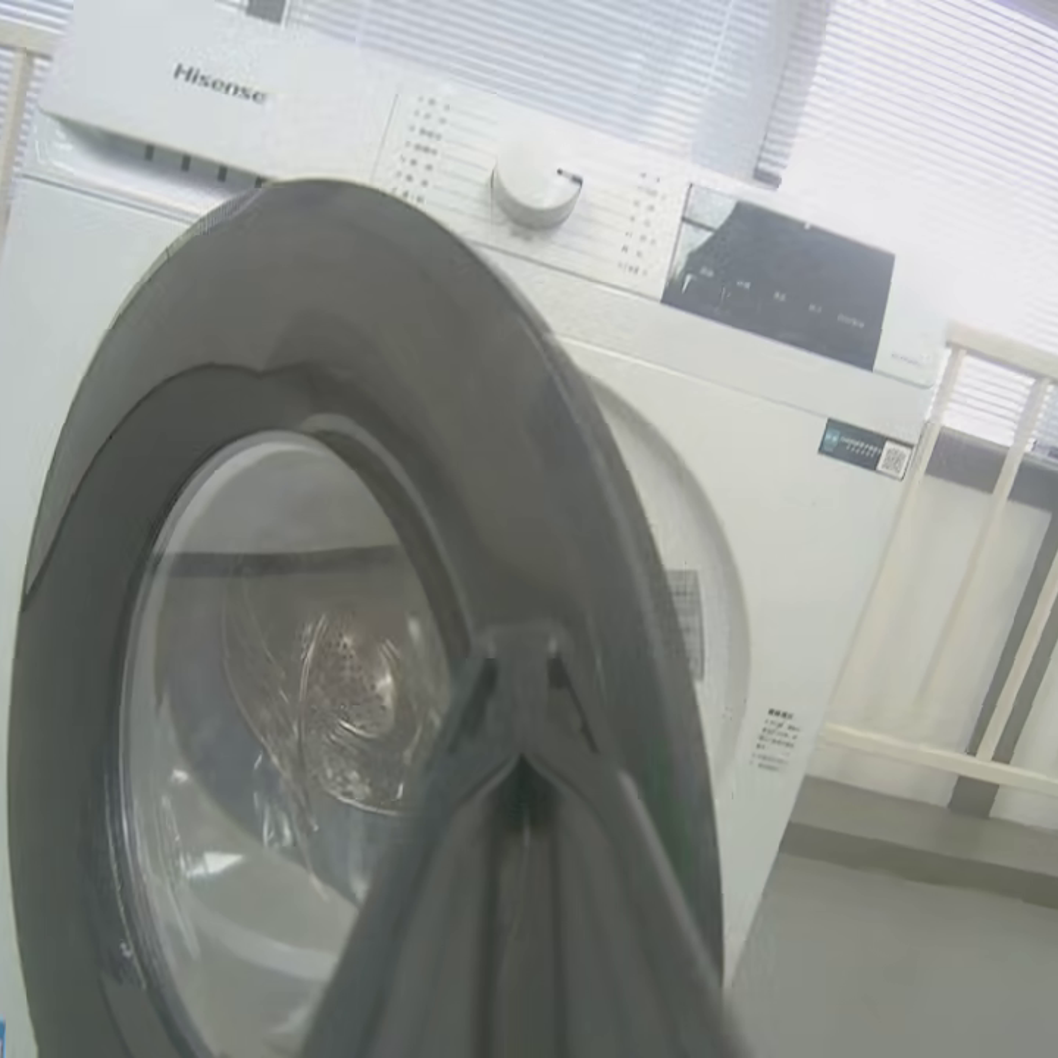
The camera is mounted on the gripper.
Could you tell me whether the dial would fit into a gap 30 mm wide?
no
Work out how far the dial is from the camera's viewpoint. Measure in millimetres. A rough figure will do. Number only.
435
